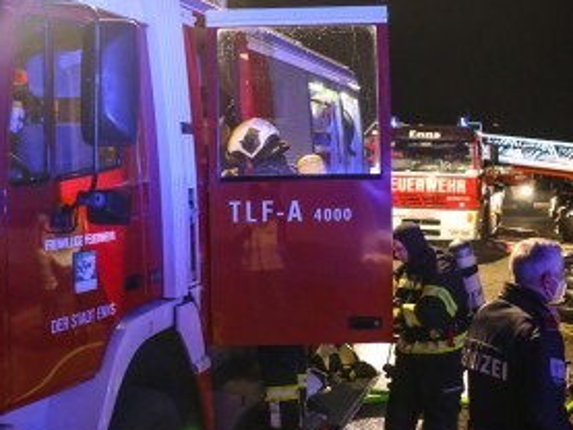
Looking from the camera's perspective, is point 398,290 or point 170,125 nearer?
point 170,125

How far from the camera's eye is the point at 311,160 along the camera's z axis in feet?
16.5

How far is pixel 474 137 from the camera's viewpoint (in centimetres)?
1887

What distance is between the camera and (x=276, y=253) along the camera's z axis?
4.79 metres

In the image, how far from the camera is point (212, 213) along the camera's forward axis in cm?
472

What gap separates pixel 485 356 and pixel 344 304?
1.29 meters

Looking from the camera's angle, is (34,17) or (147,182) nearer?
(34,17)

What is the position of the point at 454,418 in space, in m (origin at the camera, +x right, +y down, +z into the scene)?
(0.93, 1.14, 5.32)

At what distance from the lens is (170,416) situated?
13.6 ft

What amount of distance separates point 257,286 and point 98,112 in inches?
69.9

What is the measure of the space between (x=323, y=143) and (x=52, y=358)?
2.99 m

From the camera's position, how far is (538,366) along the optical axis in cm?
345

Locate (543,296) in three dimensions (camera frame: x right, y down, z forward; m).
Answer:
(0.98, 0.31, 3.69)

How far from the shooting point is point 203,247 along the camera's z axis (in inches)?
185

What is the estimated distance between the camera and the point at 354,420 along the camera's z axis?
730 centimetres

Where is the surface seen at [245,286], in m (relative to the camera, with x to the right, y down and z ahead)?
(-0.22, 0.37, 4.79)

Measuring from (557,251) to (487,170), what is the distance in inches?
675

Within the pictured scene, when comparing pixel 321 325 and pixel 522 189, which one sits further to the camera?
pixel 522 189

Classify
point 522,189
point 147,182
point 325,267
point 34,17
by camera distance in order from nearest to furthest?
1. point 34,17
2. point 147,182
3. point 325,267
4. point 522,189

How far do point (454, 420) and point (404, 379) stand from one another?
0.35 metres

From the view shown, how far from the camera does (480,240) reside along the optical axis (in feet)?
67.9

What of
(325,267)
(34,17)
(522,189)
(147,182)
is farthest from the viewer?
(522,189)

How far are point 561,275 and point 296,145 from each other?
7.94 feet
